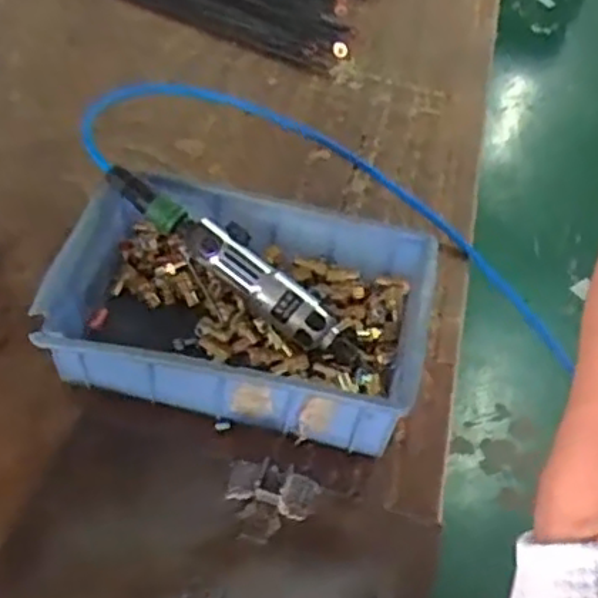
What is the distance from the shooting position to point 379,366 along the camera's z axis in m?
0.689

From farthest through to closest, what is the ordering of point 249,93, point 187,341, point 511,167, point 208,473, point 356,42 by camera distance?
point 511,167, point 356,42, point 249,93, point 187,341, point 208,473

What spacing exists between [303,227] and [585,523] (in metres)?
0.428

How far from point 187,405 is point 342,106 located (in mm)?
500

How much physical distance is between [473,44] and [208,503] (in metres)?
0.796

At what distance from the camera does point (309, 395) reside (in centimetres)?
59.6

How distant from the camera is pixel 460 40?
112.5cm

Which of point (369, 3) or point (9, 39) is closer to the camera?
point (9, 39)

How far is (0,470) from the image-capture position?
594mm

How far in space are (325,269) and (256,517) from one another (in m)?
0.259

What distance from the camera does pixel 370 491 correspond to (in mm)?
625

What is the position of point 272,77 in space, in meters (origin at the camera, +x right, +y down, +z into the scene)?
(-0.032, -0.268, 1.010)

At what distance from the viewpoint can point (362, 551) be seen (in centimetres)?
58.1

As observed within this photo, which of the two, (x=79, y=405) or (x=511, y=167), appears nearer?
(x=79, y=405)

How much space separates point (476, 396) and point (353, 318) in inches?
41.80

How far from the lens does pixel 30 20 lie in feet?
3.494

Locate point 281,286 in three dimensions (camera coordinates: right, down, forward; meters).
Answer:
(-0.015, -0.009, 0.680)

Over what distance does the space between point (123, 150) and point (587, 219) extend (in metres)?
1.700

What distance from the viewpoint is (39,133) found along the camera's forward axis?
0.905m

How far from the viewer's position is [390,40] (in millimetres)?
1099

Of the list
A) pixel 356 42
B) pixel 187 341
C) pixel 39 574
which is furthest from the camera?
pixel 356 42

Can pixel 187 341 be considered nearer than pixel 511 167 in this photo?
Yes

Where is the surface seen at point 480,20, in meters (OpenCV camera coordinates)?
(0.258, -0.392, 1.178)
